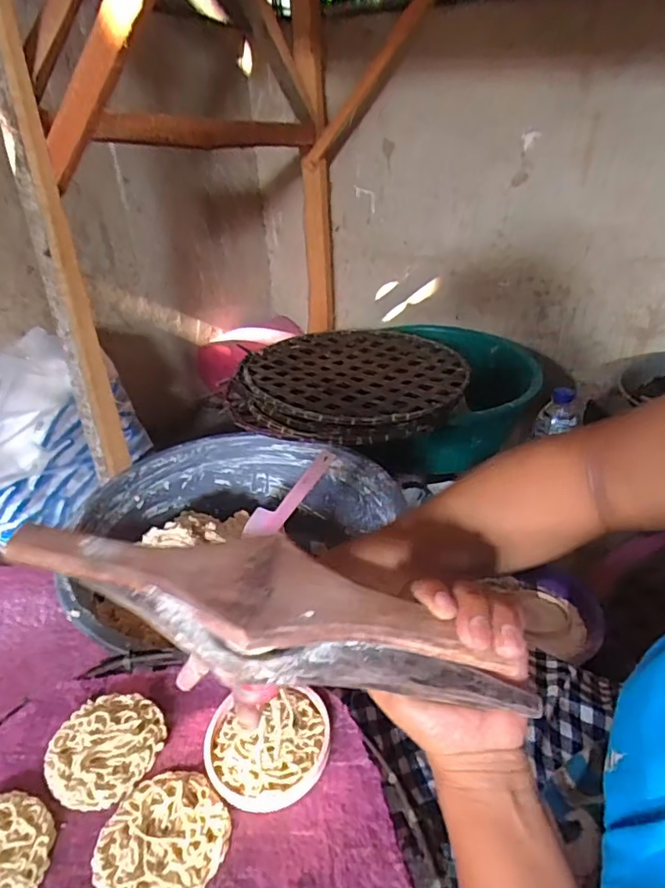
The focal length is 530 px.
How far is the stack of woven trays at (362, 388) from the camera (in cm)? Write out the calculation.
Opposite edges: (227, 386), (467, 386)
Real span ~ 42.8 cm
Span in pixels = 467 - 227 = 240 px
Distance from the camera = focal length * real span / span in pixels = 530 * 42.8 / 240 = 94.5 cm
